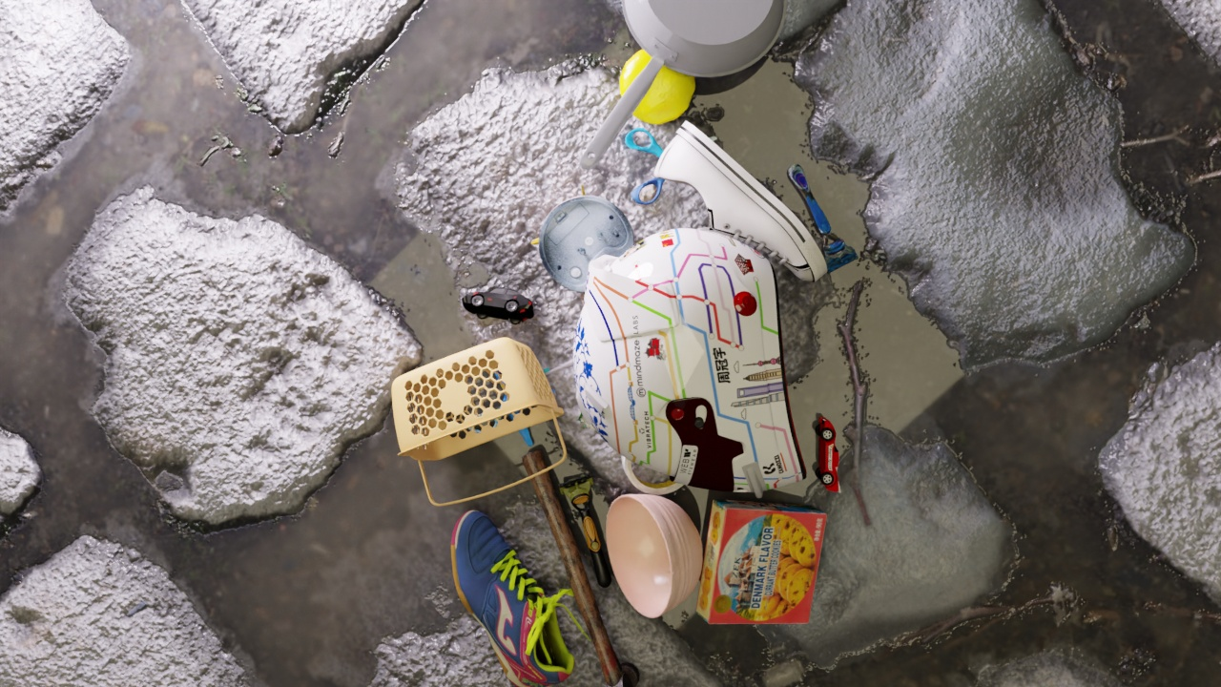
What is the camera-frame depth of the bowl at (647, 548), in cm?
106.9
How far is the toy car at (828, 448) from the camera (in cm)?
108.1
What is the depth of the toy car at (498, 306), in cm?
110.9
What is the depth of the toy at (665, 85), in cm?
107.4
